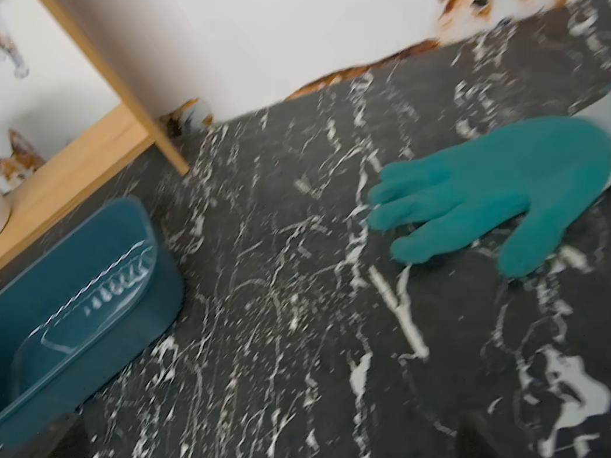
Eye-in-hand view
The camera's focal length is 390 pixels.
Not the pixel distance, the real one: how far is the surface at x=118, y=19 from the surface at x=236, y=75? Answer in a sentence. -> The estimated distance from the surface at x=236, y=75 to the surface at x=118, y=19 is 17.0 centimetres.
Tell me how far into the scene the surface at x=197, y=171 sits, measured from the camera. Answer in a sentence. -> The photo places the surface at x=197, y=171 at a depth of 52.1 centimetres.
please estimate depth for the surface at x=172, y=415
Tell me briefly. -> The depth of the surface at x=172, y=415 is 33.1 centimetres.
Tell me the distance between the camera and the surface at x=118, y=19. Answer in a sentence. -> In camera coordinates, the surface at x=118, y=19 has a depth of 49.3 centimetres.
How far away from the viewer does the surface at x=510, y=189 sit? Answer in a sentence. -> The distance from the camera to the surface at x=510, y=189 comes out to 30.7 centimetres.
